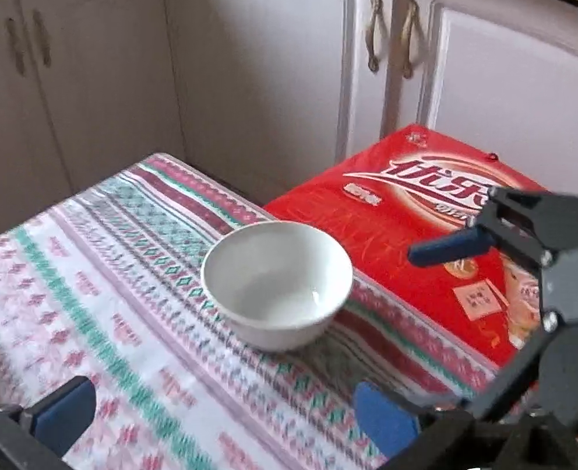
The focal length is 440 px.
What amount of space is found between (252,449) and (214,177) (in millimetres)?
1074

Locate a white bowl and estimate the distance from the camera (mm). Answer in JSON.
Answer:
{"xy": [277, 284], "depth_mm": 360}

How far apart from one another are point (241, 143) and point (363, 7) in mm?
523

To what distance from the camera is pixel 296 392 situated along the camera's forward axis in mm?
293

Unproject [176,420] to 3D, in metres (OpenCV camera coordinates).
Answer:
(-0.075, 0.126, 0.271)

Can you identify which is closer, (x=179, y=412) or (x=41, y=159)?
(x=179, y=412)

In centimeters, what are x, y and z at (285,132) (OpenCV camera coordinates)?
(-0.4, -23.3, 97.3)

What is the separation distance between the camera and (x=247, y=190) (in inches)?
46.89

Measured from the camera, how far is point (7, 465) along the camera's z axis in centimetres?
6.5

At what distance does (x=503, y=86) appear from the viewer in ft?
1.962

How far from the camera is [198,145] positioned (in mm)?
1236

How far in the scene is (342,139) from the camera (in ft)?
2.851

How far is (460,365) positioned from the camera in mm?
309

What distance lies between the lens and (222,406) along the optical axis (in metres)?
0.281

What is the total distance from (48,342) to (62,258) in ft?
0.337

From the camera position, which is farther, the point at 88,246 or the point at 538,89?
the point at 538,89

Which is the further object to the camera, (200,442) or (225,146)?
(225,146)

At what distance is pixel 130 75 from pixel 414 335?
0.976 meters

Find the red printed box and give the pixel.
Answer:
[405,237]
